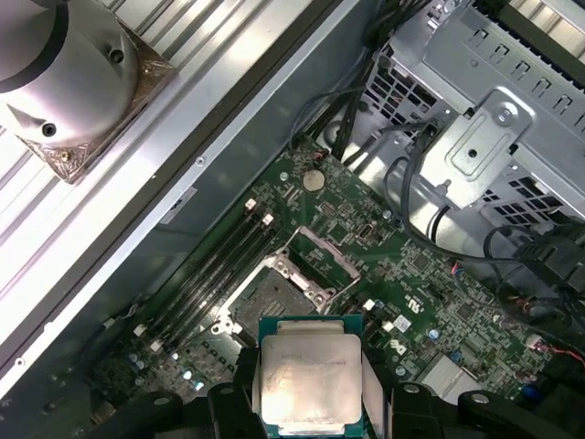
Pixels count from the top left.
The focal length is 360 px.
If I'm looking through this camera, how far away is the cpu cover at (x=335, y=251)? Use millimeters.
329
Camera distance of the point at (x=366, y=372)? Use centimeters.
14.5
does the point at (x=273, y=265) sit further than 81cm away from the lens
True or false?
false
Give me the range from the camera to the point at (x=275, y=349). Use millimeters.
154
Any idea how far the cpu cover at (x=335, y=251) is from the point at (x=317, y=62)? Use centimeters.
16.3
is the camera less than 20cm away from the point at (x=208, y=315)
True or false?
false
